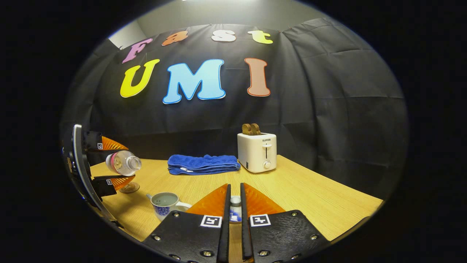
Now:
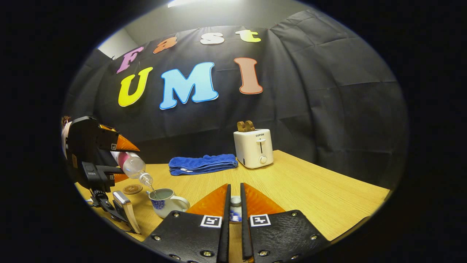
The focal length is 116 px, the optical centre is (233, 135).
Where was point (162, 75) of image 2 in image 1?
[169, 68]
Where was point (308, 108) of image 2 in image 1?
[313, 116]
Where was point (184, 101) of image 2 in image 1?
[189, 97]
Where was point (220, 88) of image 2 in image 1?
[228, 87]
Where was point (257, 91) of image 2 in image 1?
[265, 94]
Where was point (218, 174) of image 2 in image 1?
[220, 176]
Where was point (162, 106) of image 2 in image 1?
[165, 100]
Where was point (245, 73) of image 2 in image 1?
[254, 74]
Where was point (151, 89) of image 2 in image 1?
[156, 82]
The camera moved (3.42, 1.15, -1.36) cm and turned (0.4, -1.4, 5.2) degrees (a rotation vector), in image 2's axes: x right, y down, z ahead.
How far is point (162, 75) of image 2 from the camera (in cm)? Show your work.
Same point in image 1: (169, 68)
Lens distortion: too large to triangulate
Depth by eye ≈ 60.0 cm
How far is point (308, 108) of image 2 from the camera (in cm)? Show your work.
Same point in image 1: (313, 116)
Lens distortion: too large to triangulate
Depth by eye ≈ 57.4 cm
